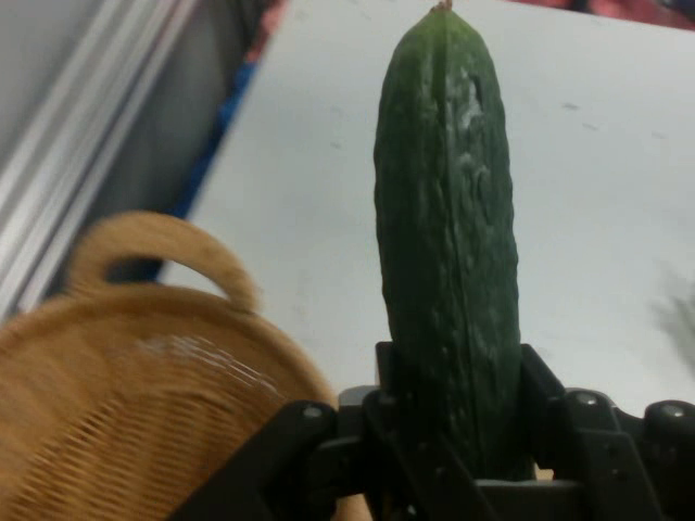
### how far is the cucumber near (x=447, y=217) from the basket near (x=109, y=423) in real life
33.5 cm

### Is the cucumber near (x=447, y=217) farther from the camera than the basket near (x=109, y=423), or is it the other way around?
the basket

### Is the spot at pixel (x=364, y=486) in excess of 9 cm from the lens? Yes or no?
yes

